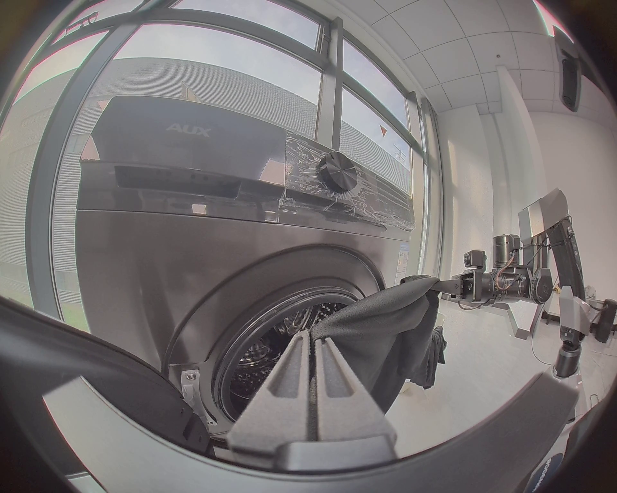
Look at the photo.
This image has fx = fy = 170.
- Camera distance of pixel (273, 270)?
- 197 mm
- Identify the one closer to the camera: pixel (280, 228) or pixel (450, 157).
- pixel (280, 228)
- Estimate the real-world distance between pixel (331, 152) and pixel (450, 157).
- 2690 mm
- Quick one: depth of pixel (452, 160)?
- 1676 mm
